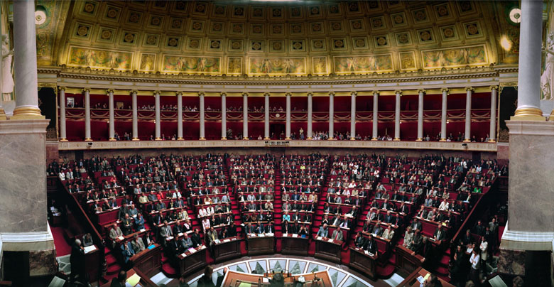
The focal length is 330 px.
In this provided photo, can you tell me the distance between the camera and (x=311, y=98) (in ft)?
100

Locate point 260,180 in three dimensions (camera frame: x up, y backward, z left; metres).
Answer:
(-2.38, -20.95, 1.07)

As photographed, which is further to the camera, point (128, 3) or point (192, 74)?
point (192, 74)

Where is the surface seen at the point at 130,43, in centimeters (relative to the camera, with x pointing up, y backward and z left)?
(821, -2697, 1206)

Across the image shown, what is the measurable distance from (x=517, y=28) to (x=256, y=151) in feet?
70.2

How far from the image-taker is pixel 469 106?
25.8 m

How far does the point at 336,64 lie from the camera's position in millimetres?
29719

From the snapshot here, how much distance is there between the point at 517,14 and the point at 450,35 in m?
5.14

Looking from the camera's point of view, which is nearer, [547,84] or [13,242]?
[13,242]

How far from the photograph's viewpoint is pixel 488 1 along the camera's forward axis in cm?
2138

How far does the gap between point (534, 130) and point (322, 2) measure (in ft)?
71.2

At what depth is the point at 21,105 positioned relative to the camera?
7.37m

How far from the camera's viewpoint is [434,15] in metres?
25.1

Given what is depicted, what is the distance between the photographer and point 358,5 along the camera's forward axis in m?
26.2

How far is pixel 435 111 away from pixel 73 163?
28.6 metres

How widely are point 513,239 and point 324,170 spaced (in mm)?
15527

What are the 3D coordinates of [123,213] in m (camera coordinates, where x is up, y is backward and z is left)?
(-3.13, -14.68, 6.85)

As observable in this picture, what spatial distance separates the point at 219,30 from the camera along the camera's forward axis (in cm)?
2845

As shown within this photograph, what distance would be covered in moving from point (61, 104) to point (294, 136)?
19373 millimetres

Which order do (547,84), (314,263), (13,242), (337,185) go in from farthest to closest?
(337,185)
(314,263)
(547,84)
(13,242)

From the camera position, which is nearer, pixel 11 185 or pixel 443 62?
pixel 11 185

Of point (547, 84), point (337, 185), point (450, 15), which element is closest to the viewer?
point (547, 84)

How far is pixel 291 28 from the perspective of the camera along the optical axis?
94.3ft
